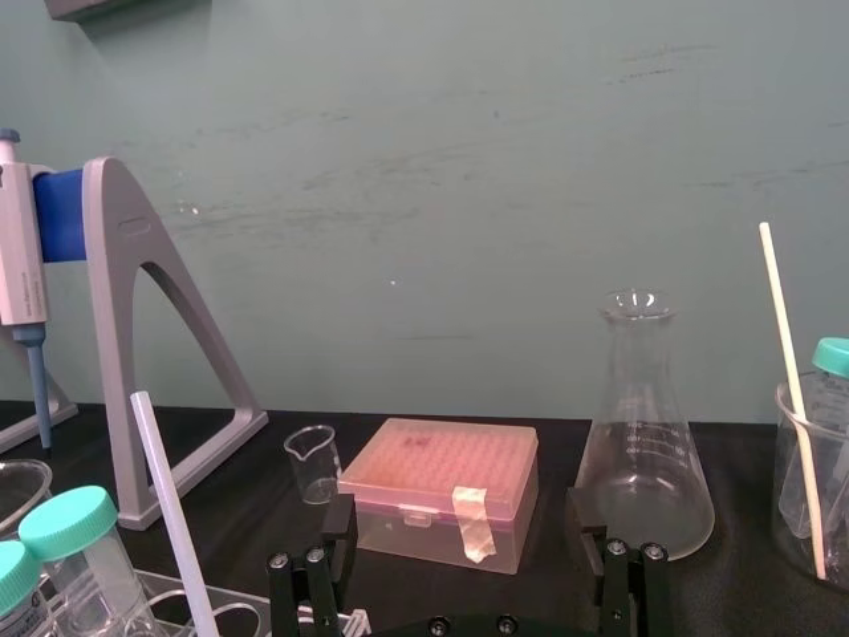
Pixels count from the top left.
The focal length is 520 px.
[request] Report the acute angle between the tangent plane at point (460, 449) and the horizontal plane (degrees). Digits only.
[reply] 1
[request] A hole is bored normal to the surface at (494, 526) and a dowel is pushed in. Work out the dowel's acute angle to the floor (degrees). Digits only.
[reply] 5
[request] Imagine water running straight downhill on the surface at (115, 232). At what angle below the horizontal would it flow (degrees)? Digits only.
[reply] 89
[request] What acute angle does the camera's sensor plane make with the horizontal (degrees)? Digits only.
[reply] 70
